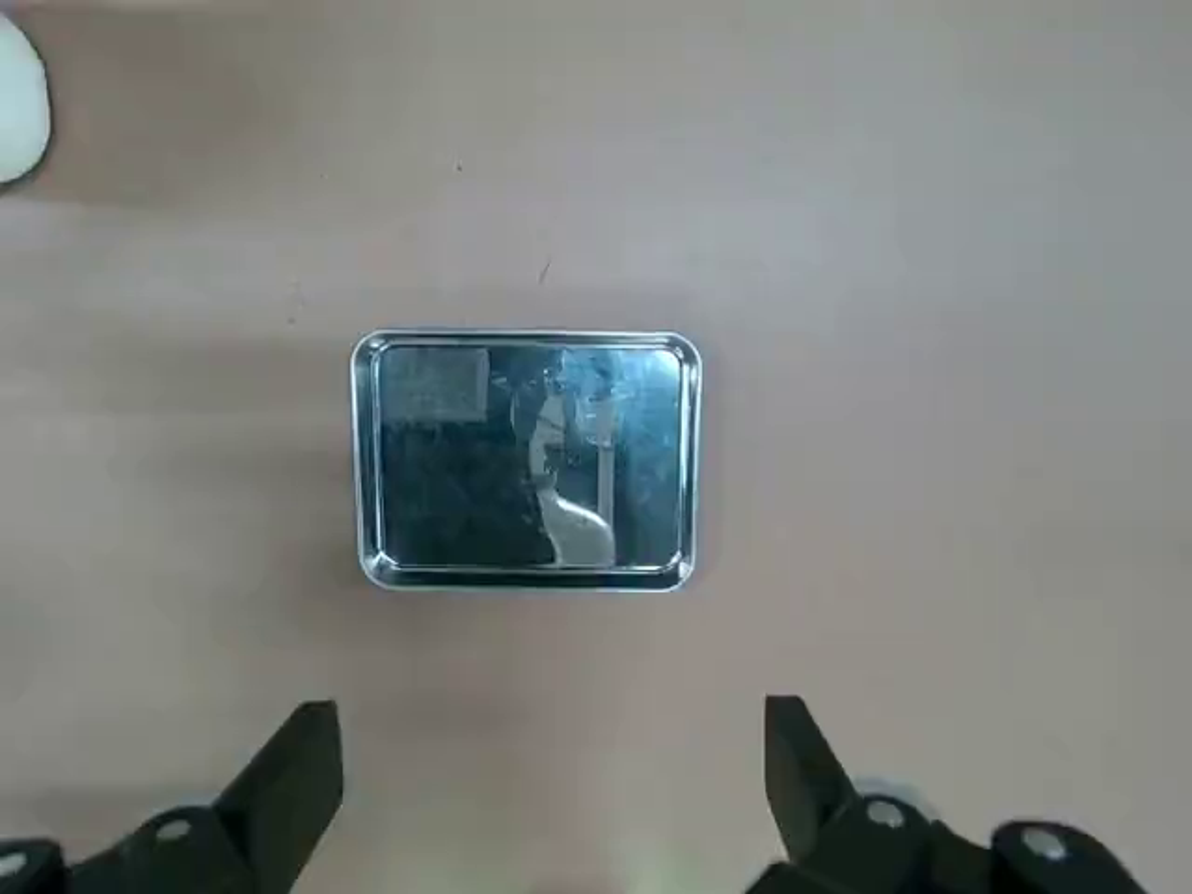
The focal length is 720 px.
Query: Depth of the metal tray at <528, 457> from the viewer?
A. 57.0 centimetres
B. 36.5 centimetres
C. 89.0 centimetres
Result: A
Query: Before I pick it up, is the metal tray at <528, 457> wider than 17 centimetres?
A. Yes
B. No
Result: A
